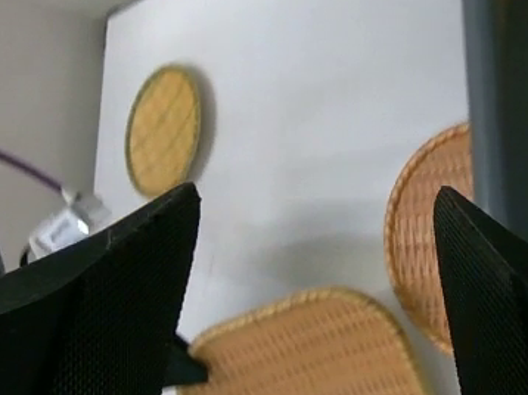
[request] Is 2 cm forward too far, in the sense that the gripper's fingertips would go past the square plate at (311, 392)? Yes or no?
[reply] No.
[request] If the gripper stays put, must the square plate at (311, 392) move to the right to align with it? Yes or no?
[reply] Yes.
